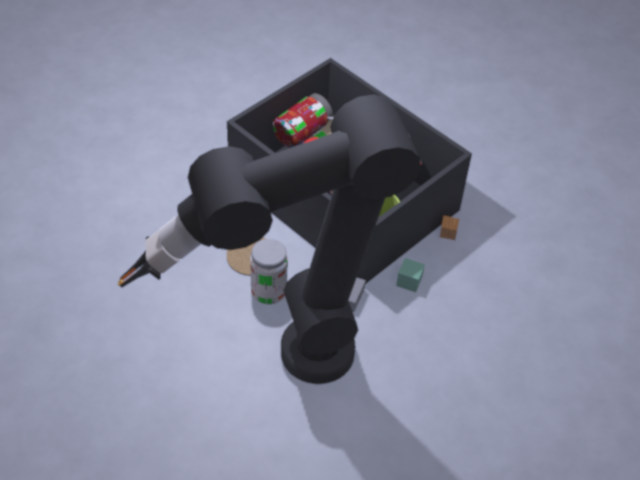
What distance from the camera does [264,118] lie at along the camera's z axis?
7.033ft

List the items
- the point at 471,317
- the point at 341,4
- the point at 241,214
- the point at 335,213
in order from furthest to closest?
the point at 341,4
the point at 471,317
the point at 335,213
the point at 241,214

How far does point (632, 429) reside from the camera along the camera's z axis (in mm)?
1834

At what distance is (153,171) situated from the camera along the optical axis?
7.229 feet

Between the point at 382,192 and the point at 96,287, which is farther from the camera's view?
the point at 96,287

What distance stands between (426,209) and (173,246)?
2.159 ft

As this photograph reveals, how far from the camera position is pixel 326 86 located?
2.248 meters

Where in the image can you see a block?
[357, 293]

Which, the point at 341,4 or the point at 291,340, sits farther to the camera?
the point at 341,4

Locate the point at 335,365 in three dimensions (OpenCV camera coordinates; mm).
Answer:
(28, 229, 1856)

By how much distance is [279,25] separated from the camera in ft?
8.362

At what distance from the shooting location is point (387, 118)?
1.498m

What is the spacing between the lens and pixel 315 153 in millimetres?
1495

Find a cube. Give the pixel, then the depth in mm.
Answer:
[410,275], 1991 mm

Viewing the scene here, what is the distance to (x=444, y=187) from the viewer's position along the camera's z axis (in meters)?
2.033

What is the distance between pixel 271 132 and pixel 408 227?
390 millimetres

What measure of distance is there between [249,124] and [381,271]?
41.2 cm

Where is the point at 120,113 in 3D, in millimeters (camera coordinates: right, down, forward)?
(-454, -288, 2318)

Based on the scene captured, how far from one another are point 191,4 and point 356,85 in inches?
25.01
